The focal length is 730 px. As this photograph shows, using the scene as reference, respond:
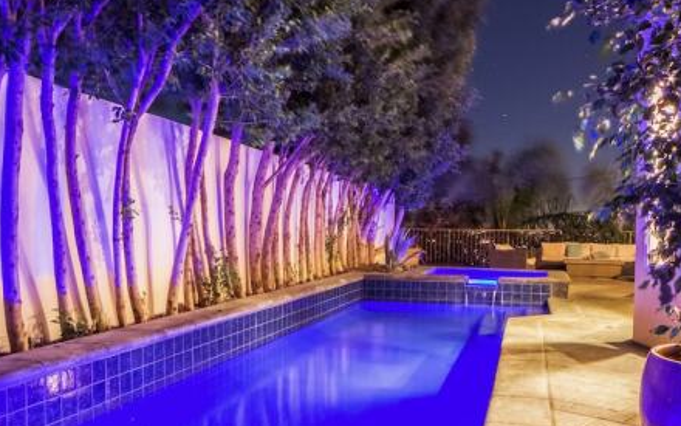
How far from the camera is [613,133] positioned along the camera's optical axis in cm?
296

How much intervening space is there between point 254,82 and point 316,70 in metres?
1.42

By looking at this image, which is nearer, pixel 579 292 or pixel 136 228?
pixel 136 228

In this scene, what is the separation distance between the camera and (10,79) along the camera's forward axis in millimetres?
5155

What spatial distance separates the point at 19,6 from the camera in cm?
489

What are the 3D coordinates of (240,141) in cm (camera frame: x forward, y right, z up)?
(975, -133, 95)

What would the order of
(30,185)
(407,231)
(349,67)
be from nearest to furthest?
1. (30,185)
2. (349,67)
3. (407,231)

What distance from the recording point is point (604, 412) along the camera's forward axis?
4.37 m

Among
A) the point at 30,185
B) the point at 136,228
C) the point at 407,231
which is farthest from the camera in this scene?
the point at 407,231

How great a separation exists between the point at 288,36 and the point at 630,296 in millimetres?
7028

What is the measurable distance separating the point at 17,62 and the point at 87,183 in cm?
195

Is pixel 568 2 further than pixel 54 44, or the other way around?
pixel 54 44

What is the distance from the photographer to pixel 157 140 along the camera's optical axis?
816 centimetres

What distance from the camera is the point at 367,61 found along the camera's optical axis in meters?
9.84

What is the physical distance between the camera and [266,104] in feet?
25.0

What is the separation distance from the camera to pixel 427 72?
40.2 feet

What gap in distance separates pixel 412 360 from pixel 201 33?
161 inches

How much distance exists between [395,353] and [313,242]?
16.9ft

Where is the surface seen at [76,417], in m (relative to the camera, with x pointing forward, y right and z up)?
(4.96, -1.80, -1.39)

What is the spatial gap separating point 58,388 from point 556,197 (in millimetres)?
21223

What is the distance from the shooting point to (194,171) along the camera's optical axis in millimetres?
7834

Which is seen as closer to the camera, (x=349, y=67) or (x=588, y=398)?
(x=588, y=398)

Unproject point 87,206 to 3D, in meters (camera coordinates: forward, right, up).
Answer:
(6.71, -2.33, 0.06)
